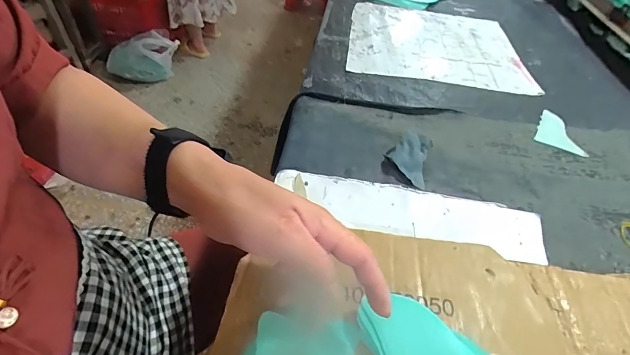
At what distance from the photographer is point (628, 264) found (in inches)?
13.95

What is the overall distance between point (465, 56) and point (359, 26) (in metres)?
0.22

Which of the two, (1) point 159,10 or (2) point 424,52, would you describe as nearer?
(2) point 424,52

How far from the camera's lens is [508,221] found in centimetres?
38.6

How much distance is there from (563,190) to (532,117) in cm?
14.2

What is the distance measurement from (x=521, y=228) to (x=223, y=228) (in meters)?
0.33

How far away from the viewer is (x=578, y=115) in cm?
52.4

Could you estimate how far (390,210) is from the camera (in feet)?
1.27

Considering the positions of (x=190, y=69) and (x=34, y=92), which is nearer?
(x=34, y=92)

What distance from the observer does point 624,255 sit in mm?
359

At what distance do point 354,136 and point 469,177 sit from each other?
154 millimetres

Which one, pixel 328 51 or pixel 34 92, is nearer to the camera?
pixel 34 92

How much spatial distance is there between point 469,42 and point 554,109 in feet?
0.74

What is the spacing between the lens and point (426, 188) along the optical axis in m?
0.41

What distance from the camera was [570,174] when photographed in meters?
0.45

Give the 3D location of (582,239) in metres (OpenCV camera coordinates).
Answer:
(0.289, 0.067, 0.374)

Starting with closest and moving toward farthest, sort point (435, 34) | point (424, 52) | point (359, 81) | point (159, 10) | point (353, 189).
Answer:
point (353, 189), point (359, 81), point (424, 52), point (435, 34), point (159, 10)

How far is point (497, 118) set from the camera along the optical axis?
51.2 cm

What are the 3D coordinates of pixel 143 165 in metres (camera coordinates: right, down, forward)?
(-0.128, -0.009, 0.258)

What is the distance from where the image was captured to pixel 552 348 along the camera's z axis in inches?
11.01

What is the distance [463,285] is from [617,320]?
0.448ft

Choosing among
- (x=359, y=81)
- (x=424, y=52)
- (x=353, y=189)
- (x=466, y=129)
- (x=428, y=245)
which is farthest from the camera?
(x=424, y=52)

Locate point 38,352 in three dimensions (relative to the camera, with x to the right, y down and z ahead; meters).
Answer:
(-0.172, 0.109, 0.215)
